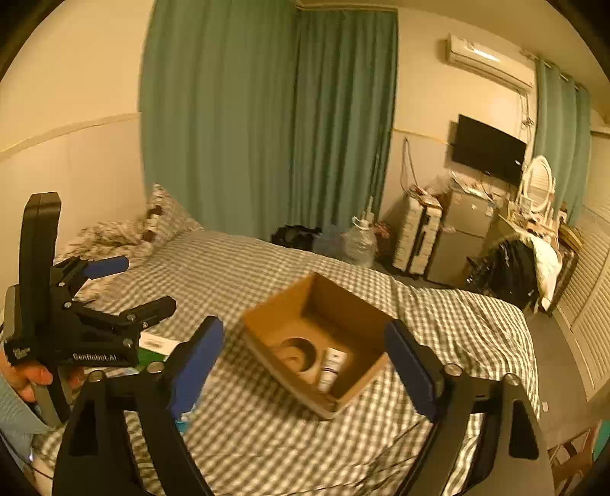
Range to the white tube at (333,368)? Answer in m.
About 0.397 meters
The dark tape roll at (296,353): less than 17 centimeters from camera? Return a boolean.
False
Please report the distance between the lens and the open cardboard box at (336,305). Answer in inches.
About 18.7 inches
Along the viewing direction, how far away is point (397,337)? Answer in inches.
About 3.8 inches
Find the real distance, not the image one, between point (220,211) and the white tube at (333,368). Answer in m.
About 1.257 meters
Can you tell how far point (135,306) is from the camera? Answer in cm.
About 48.1 centimeters
